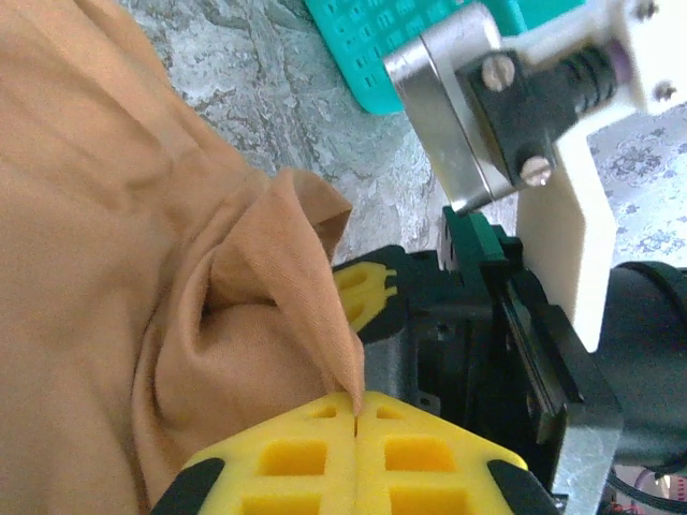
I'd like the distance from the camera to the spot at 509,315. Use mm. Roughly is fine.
101
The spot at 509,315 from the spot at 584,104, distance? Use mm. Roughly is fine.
50
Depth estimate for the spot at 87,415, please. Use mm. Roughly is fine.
131
